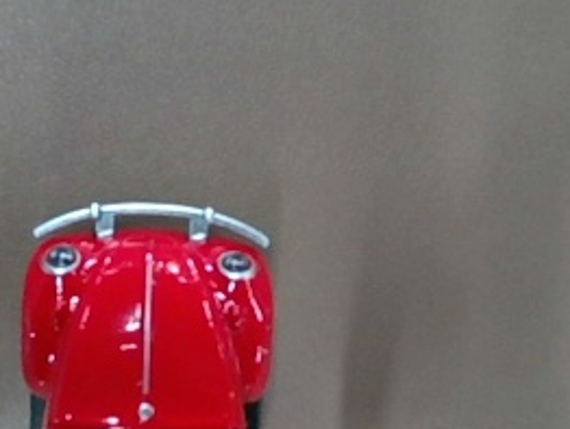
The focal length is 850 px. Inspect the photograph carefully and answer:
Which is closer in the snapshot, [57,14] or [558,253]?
[57,14]

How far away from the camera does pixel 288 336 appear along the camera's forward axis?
0.551ft

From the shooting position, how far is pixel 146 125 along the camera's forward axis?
158mm

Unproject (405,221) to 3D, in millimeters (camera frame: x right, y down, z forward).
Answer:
(23, 1, 169)

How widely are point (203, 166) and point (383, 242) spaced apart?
3.9 centimetres

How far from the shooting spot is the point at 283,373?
16.9 centimetres

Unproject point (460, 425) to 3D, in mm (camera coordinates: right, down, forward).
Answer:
(36, 43, 177)

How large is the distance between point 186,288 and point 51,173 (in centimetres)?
3.7

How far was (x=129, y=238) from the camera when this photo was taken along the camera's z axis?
0.145 meters

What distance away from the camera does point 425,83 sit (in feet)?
0.544

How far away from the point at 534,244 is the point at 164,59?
8.1 centimetres

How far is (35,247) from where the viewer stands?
157 mm

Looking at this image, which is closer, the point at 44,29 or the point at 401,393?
the point at 44,29

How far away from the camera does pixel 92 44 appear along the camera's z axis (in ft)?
0.506

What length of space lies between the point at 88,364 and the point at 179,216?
0.120 ft

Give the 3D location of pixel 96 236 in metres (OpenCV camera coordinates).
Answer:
(-0.034, 0.004, 0.149)

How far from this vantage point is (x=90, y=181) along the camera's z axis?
0.516ft

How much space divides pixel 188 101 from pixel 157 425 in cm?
6.0

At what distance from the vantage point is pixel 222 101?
16.0 centimetres

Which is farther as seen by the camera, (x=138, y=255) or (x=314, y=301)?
(x=314, y=301)

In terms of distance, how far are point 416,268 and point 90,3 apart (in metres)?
0.081
